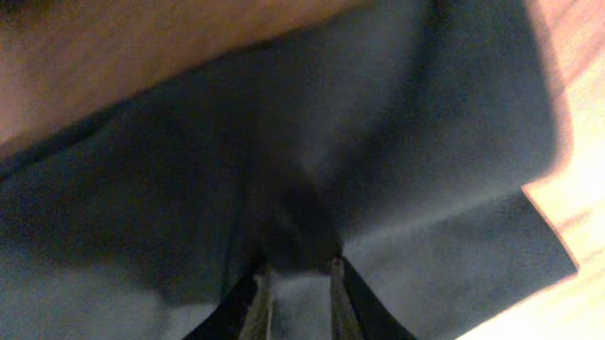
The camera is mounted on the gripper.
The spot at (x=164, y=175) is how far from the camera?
0.080 m.

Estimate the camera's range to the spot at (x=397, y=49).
0.080 m.

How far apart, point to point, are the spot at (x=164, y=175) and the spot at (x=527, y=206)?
0.121 m.

